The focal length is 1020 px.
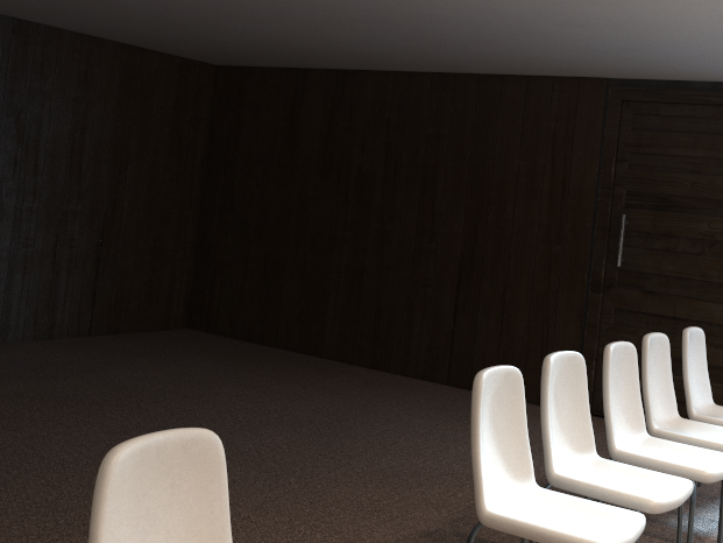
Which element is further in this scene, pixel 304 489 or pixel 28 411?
pixel 28 411

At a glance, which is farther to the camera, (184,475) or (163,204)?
(163,204)

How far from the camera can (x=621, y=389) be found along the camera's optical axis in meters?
4.66

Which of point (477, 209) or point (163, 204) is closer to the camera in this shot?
point (477, 209)

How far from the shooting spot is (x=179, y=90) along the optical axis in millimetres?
9128

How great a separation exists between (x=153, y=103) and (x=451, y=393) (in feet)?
11.8

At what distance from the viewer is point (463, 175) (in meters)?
7.99

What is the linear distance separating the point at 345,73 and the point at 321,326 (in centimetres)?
216

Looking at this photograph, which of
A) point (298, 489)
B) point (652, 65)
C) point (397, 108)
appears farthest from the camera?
point (397, 108)

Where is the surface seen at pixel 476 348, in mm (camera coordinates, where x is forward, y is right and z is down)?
(7952, 891, 589)

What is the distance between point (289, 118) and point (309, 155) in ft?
1.35

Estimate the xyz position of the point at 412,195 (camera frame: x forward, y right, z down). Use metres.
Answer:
(8.26, 0.42, -0.62)

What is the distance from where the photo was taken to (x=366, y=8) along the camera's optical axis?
557 cm

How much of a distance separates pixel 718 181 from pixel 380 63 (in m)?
2.75

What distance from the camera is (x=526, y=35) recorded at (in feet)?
19.2

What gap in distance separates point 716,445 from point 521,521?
71.0 inches

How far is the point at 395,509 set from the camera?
4.88 meters

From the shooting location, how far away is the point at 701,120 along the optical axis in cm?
699

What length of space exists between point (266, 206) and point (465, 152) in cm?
206

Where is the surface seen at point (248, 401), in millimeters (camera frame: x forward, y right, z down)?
(6864, -733, 835)

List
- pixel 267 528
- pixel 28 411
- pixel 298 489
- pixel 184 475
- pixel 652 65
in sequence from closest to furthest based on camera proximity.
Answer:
1. pixel 184 475
2. pixel 267 528
3. pixel 298 489
4. pixel 28 411
5. pixel 652 65

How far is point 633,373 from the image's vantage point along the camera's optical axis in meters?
4.72

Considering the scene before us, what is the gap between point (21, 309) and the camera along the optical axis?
8122 millimetres
